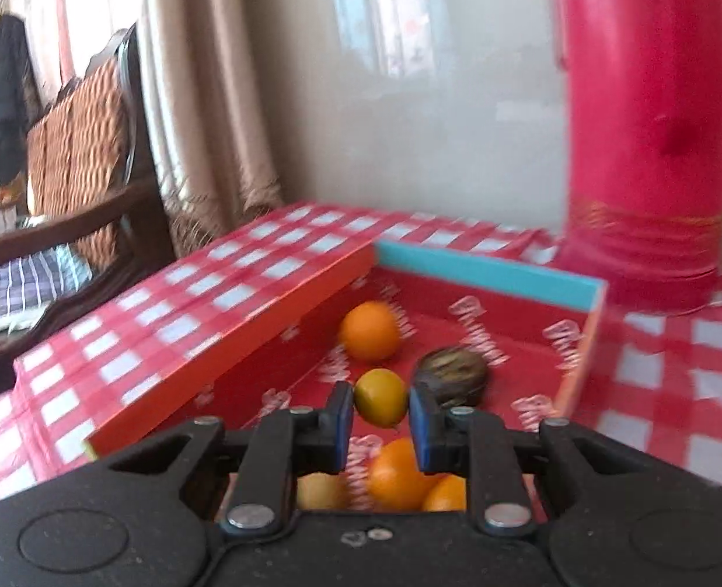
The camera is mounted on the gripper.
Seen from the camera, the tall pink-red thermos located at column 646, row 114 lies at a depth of 21.5 centimetres.
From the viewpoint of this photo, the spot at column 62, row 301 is 67.2 centimetres away.
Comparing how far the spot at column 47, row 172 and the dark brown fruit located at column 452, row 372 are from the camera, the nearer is the dark brown fruit located at column 452, row 372.
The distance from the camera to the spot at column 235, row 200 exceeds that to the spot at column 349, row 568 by 60.8 centimetres.
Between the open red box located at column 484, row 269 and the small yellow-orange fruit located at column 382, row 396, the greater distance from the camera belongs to the open red box.
